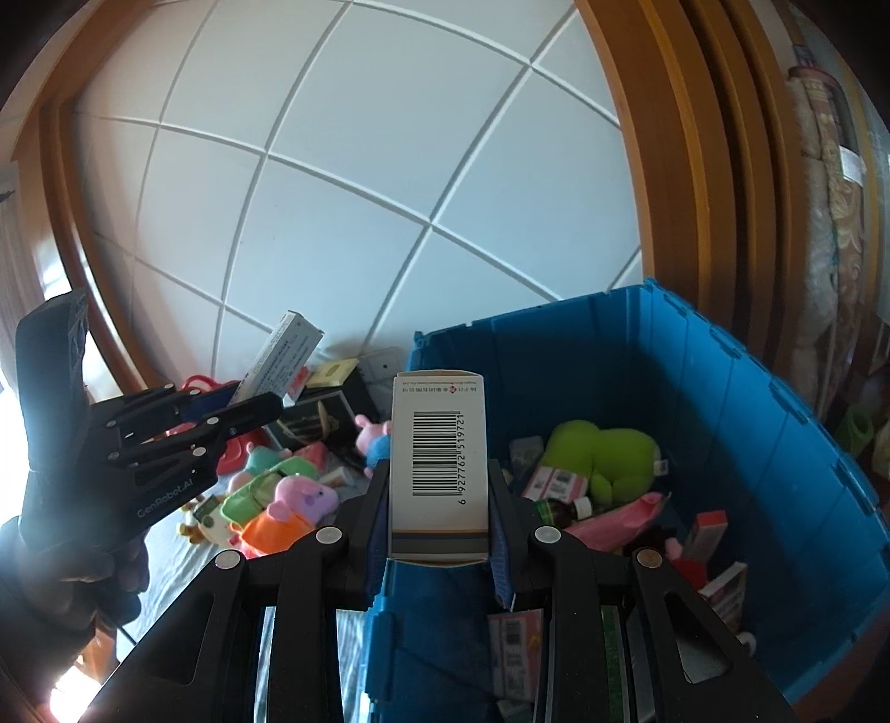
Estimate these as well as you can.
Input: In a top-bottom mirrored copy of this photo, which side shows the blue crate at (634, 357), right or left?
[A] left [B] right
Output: [B]
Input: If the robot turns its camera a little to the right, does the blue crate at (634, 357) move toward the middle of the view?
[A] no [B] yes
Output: [B]
